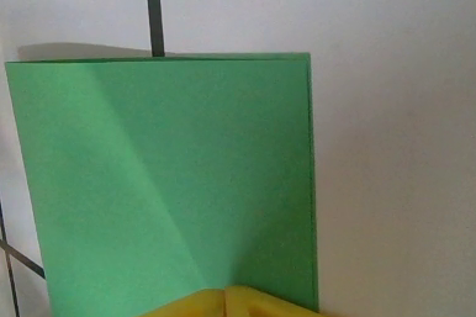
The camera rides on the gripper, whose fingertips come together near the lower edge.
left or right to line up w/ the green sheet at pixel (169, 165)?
left
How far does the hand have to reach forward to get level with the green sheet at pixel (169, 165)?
1.7 cm
